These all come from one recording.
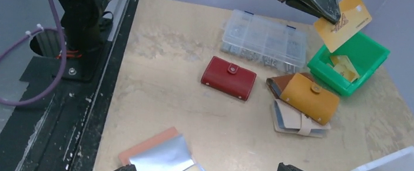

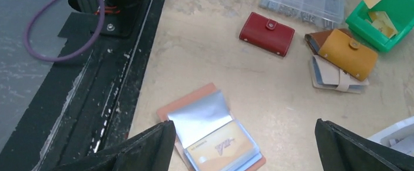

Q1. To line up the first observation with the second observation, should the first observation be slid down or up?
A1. up

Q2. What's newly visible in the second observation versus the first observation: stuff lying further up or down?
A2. down

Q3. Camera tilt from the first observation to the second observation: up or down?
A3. down

